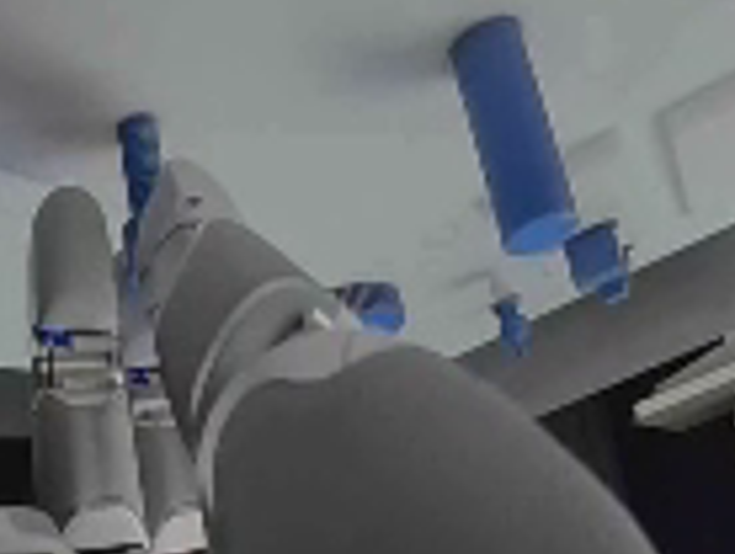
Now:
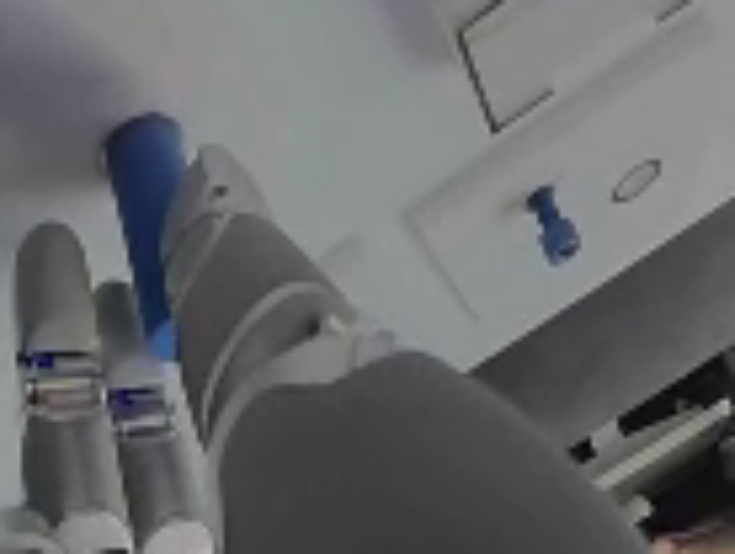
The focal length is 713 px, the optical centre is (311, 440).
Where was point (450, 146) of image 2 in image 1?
[716, 61]
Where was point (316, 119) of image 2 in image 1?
[619, 26]
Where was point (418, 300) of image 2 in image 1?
[640, 192]
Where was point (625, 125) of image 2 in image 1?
out of view
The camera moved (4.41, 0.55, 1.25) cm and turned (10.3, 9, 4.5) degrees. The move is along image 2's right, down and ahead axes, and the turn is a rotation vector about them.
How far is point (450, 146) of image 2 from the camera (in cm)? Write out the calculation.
Match in image 1: (716, 61)
Lens distortion: too large to triangulate
Depth by eye ≈ 20.0 cm
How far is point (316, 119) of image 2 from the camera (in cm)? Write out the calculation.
Match in image 1: (619, 26)
Lens distortion: too large to triangulate
Depth by eye ≈ 16.9 cm
